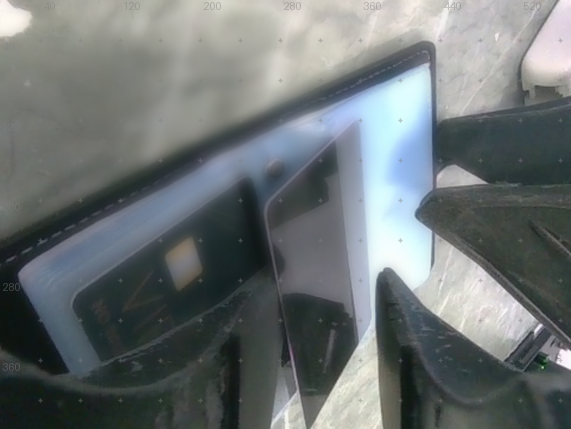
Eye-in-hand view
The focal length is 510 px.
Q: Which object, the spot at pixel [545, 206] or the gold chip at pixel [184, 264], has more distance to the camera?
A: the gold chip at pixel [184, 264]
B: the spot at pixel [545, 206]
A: B
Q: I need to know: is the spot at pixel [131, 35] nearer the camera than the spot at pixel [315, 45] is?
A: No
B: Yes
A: B
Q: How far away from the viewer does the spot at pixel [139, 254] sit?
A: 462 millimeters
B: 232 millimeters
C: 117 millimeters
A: C
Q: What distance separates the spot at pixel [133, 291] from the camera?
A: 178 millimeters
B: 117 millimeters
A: B
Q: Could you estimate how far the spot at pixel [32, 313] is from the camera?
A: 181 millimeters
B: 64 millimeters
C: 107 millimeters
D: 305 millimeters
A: C
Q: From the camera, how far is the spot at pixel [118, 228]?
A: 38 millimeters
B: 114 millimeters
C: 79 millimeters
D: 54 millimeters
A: B
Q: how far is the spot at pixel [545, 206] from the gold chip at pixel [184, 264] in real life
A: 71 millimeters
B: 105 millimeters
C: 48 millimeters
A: B
